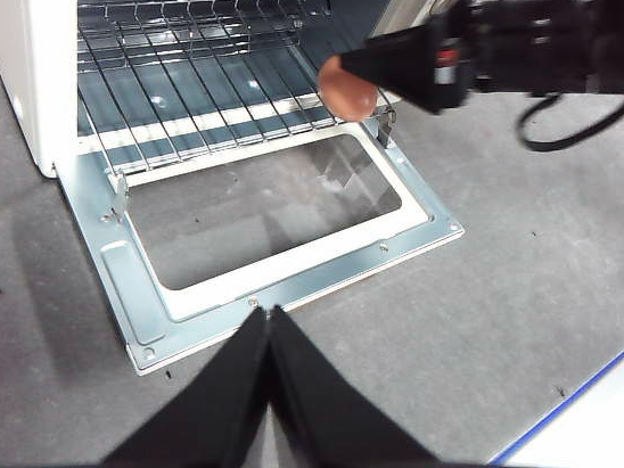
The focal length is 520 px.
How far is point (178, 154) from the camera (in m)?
0.410
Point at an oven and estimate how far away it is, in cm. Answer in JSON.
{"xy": [0, 14], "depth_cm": 32.9}
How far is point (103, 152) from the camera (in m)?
0.378
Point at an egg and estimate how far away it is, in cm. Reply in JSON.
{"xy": [349, 92], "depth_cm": 40.9}
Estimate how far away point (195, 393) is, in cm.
8.3
